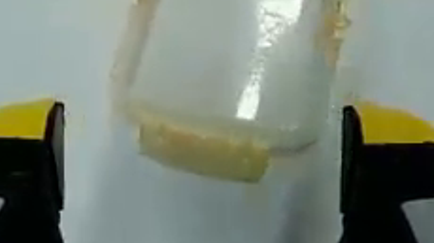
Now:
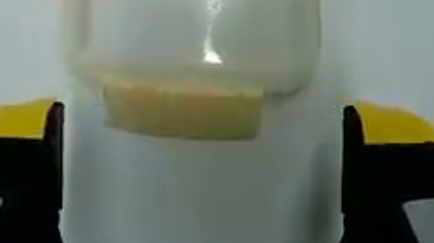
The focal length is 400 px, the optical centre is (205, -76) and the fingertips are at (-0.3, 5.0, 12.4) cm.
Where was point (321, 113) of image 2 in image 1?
[321, 170]
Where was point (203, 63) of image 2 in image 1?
[226, 115]
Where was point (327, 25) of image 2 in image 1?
[336, 97]
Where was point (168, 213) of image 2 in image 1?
[176, 236]
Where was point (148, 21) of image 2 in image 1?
[187, 74]
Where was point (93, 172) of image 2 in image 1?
[120, 193]
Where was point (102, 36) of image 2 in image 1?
[147, 82]
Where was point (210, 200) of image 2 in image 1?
[213, 229]
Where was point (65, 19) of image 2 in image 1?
[118, 66]
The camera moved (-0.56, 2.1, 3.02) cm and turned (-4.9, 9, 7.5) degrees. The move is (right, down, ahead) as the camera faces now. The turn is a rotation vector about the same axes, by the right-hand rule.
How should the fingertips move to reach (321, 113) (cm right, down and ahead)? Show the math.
Same point in image 1: (321, 170)
Lens distortion: too large to triangulate
Depth by eye: about 14.9 cm
Right of the camera: about 4.9 cm
Down from the camera: about 7.9 cm
From the fingertips = (right, down, depth) - fingertips = (4.9, 7.9, 14.9) - (-0.3, 5.0, 12.4) = (5.2, 2.9, 2.5) cm
Is that point where the fingertips would close? no
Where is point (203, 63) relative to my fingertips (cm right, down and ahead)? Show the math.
Same point in image 1: (226, 115)
Lens distortion: too large to triangulate
Depth by eye: about 16.0 cm
Right of the camera: about -0.1 cm
Down from the camera: about 5.8 cm
From the fingertips = (right, down, depth) - fingertips = (-0.1, 5.8, 16.0) - (-0.3, 5.0, 12.4) = (0.2, 0.8, 3.6) cm
Is that point where the fingertips would close? no
